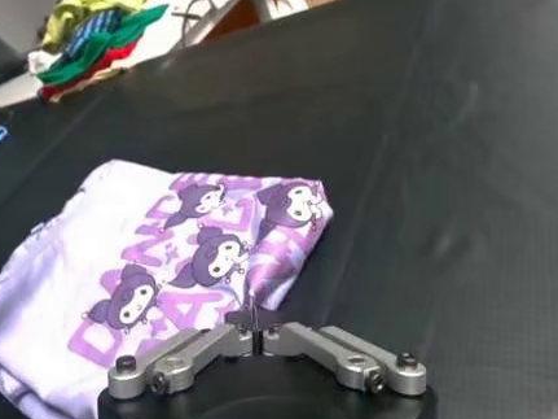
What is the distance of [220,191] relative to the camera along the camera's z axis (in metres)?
0.305

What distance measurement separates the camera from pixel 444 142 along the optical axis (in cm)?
29.1

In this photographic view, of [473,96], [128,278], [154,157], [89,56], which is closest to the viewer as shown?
[128,278]

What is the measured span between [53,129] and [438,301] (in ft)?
2.298

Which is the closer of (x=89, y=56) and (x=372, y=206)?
(x=372, y=206)

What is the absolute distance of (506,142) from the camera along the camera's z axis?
0.270 meters

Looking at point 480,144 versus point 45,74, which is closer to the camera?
point 480,144

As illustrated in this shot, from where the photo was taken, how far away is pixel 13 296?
0.901 ft

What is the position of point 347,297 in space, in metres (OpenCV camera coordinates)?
(0.036, 0.047, 0.234)

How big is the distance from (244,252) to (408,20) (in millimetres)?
314

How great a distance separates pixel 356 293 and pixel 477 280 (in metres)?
0.058

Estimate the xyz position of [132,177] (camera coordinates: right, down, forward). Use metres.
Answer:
(-0.127, -0.028, 0.356)

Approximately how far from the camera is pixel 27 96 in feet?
3.342

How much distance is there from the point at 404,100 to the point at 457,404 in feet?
0.760

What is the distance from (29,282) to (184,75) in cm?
39.7

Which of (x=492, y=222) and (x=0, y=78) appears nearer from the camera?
(x=492, y=222)

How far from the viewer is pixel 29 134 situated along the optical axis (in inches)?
29.48

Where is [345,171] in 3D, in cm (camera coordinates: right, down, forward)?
(4.6, -2.6, 30.9)

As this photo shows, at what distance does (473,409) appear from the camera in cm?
17.4

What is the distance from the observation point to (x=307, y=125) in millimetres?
372

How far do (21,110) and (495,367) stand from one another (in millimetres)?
1034

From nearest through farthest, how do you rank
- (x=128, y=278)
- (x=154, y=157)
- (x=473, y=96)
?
(x=128, y=278)
(x=473, y=96)
(x=154, y=157)

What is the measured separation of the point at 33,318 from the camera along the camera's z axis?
0.265m
